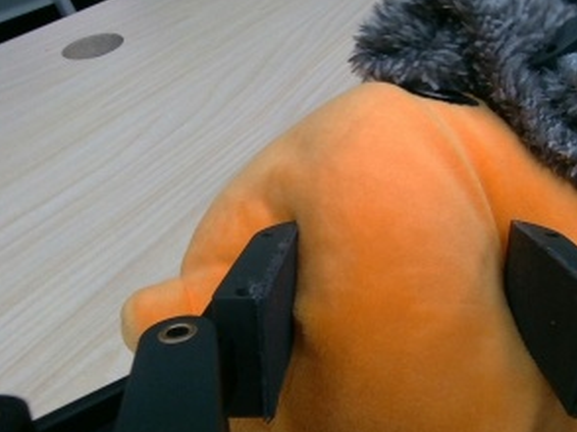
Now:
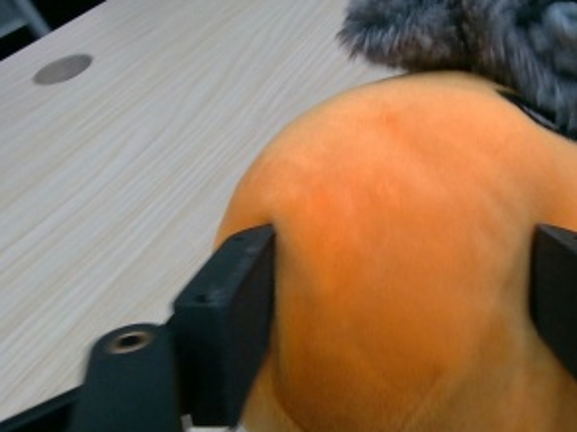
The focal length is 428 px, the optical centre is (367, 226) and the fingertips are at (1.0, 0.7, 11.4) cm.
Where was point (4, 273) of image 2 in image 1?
[11, 245]
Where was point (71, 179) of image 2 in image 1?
[92, 156]
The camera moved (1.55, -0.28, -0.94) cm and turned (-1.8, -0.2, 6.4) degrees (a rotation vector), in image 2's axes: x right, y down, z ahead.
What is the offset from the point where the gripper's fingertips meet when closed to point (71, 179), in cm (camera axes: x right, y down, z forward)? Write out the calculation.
Same point in image 1: (92, 156)
Lens distortion: small
Corrected for the turn = (92, 156) rotated by (1.8, 0.2, -6.4) degrees = (86, 173)
Parallax in x = 86 - 71 = 15 px
Pixels from centre = 86 - 367 = -281 px
Depth = (focal length × move right - pixels from centre × move ahead) / parallax = (428 × 1.55 - (-281) × (-0.94)) / 15 = (663.4 - 264.14) / 15 = 399.26 / 15 = 26.6 cm
Right of the camera ≈ -18.6 cm
Down from the camera ≈ -2.9 cm
Offset = (right, down, depth) - fingertips = (-18.6, -2.9, 26.6) - (1.0, 0.7, 11.4) = (-19.6, -3.6, 15.2) cm
Between the fingers? no
